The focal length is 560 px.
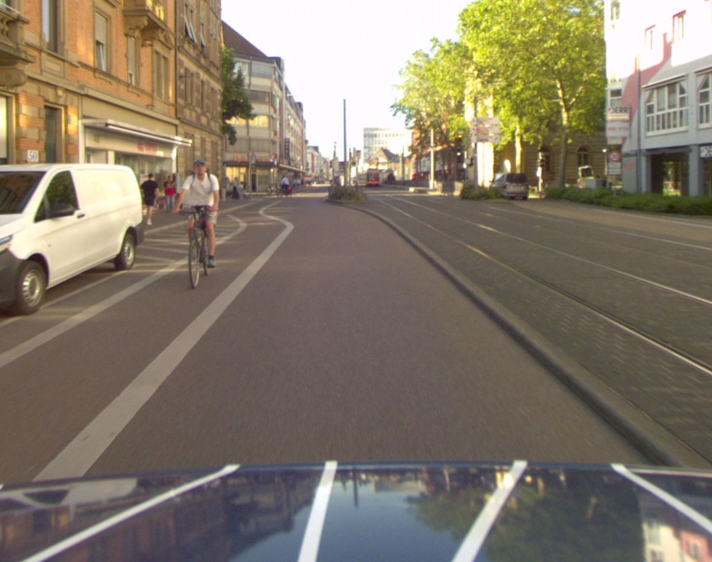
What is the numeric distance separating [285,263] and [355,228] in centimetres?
697

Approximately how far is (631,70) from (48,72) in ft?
96.6

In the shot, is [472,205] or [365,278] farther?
[472,205]

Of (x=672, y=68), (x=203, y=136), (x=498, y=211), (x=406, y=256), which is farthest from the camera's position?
(x=203, y=136)

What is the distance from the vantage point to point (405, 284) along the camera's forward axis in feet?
28.9

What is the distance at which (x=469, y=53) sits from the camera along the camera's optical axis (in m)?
43.2

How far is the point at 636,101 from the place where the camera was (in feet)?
99.6

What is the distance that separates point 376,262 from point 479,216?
1157 centimetres

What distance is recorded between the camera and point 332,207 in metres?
30.1

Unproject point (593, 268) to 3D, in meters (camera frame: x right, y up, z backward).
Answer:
(4.08, 0.27, -9.95)

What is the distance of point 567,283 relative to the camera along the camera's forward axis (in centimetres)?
865

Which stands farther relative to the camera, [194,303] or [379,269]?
[379,269]

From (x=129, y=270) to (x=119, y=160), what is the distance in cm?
1480

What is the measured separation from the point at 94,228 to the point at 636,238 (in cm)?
1260

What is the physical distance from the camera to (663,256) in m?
11.2

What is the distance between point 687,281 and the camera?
28.9 feet

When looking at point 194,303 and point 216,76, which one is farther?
point 216,76

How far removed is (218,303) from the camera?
772cm

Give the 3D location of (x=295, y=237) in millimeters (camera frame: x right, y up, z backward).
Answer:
(-1722, 1241, -15565)

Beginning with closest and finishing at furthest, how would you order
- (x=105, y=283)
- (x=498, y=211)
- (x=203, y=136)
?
(x=105, y=283), (x=498, y=211), (x=203, y=136)

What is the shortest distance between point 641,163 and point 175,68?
25.3 meters

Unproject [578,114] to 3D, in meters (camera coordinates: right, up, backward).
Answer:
(16.66, 12.56, -41.24)

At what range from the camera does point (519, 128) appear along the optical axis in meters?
48.8
